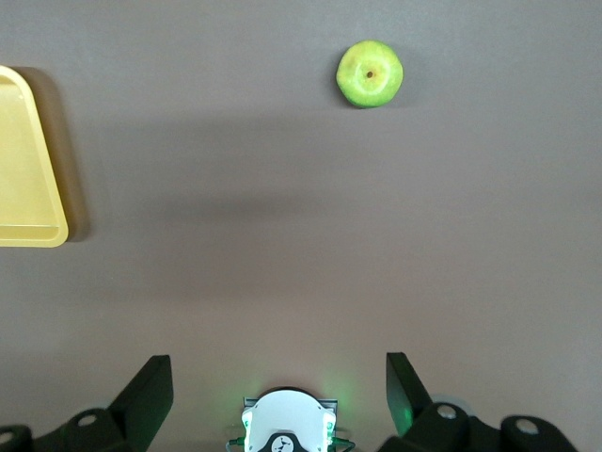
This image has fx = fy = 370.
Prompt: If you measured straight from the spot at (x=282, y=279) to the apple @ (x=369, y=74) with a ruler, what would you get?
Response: 13.5 inches

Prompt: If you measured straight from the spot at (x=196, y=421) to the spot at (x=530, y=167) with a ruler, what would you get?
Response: 30.8 inches

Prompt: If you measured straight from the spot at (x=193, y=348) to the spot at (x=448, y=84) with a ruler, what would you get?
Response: 24.2 inches

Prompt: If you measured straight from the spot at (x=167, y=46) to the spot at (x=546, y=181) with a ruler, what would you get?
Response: 22.3 inches

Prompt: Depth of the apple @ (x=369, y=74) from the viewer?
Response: 17.2 inches

